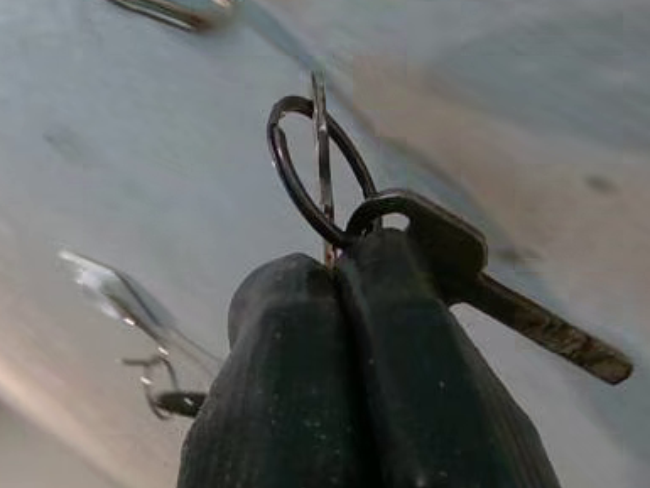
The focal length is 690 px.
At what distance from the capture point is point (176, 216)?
0.723 feet

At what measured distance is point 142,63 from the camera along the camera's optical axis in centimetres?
15.9

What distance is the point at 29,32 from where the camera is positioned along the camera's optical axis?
18.1 cm

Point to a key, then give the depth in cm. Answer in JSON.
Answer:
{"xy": [509, 306], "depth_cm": 13.0}

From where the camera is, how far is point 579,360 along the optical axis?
0.14 meters

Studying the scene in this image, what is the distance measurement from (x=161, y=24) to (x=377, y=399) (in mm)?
107

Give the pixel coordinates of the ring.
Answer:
(313, 166)

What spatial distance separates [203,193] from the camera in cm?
19.5

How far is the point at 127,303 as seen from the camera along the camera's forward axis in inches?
13.06

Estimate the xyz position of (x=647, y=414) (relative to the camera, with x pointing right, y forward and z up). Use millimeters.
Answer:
(72, 154, -39)

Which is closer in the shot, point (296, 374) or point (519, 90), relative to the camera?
point (296, 374)

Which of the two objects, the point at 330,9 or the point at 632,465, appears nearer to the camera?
the point at 330,9

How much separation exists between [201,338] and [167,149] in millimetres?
146

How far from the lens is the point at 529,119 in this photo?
0.11 metres

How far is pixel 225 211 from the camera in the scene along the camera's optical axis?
0.20 meters

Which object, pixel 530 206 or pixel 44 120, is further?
pixel 44 120

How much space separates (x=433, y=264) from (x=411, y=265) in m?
0.03

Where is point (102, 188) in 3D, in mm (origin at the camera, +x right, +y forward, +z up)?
(-81, 239, 20)

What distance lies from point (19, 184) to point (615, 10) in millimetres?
270
